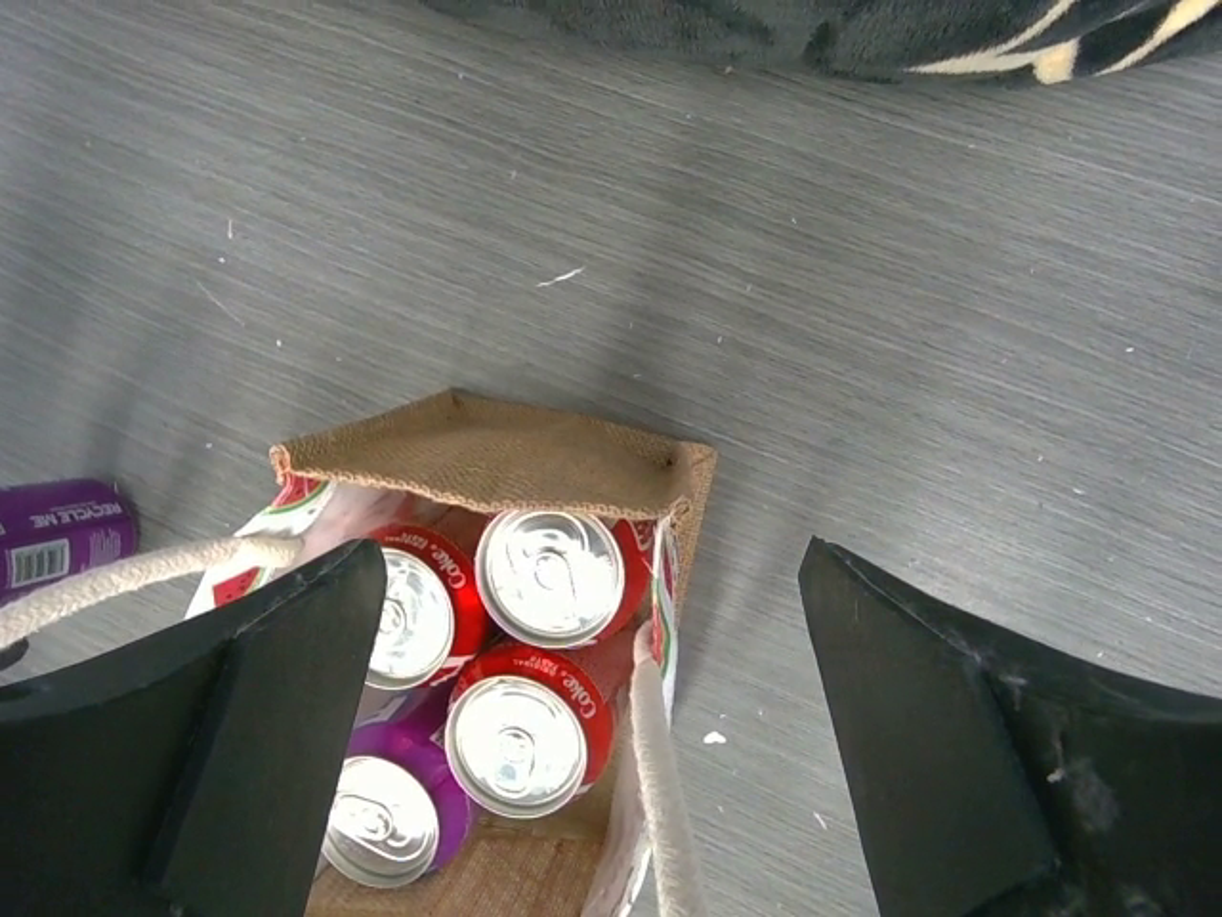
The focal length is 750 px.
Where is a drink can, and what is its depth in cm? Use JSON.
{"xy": [531, 725], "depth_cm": 26.8}
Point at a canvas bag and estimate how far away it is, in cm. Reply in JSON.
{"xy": [464, 449], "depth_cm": 27.1}
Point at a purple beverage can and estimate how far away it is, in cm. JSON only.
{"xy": [62, 526], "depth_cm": 38.2}
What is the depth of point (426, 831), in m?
0.284
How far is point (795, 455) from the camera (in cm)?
35.3
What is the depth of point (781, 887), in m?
0.377
